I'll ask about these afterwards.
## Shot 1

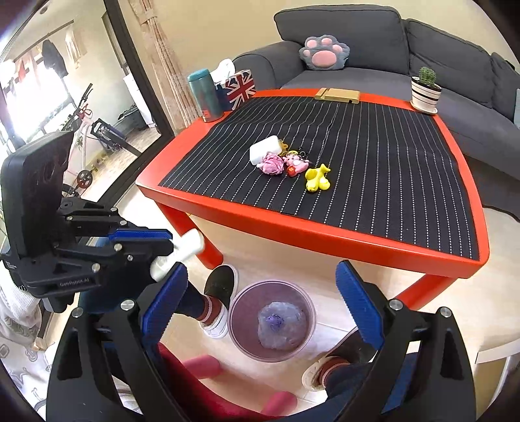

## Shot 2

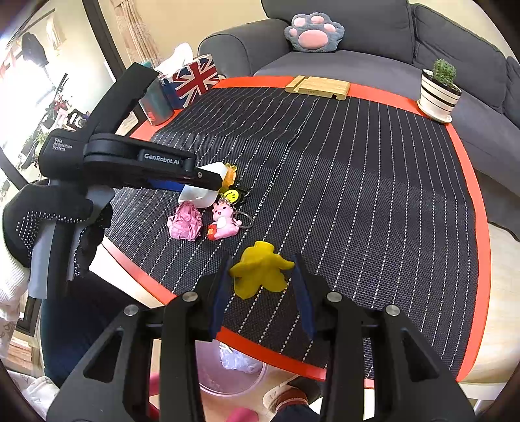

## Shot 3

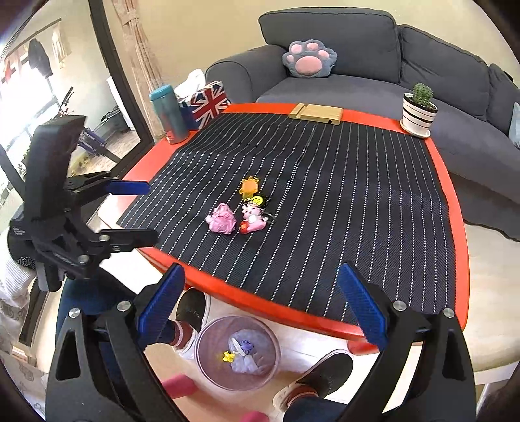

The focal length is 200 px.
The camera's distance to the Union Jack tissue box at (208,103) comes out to 51 cm.
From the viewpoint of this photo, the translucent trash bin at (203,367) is 37 cm away.
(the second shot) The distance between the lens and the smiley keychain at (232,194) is 22 cm.
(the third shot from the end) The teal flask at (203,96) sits 48 cm from the camera.
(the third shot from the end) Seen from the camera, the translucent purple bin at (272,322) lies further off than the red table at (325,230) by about 32 cm.
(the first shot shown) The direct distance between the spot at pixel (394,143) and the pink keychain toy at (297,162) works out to 21 cm.
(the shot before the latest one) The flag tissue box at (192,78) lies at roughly 40 cm from the camera.
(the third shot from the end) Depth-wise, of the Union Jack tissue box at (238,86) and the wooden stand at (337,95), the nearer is the wooden stand.
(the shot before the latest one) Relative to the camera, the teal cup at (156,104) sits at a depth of 37 cm.
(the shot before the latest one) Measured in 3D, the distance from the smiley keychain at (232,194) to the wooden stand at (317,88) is 29 cm.
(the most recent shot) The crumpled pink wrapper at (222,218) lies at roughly 25 cm from the camera.
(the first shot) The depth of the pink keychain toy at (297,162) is 30 cm.
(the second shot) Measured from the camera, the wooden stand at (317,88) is 34 cm away.
